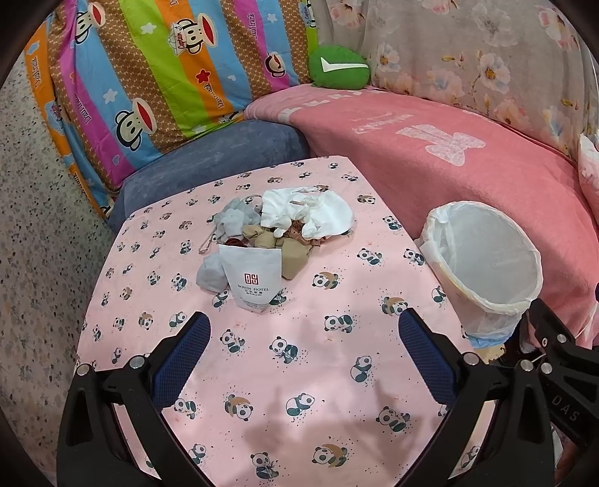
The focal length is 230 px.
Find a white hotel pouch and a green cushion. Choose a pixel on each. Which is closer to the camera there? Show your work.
White hotel pouch: pixel (252, 271), depth ≈ 24.5 cm
Green cushion: pixel (325, 68), depth ≈ 99.8 cm
Depths: 24.5 < 99.8
Closer: white hotel pouch
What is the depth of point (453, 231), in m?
0.404
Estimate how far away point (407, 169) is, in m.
0.496
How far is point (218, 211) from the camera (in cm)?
46.3
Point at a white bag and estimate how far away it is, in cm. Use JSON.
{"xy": [483, 259], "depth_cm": 40.7}
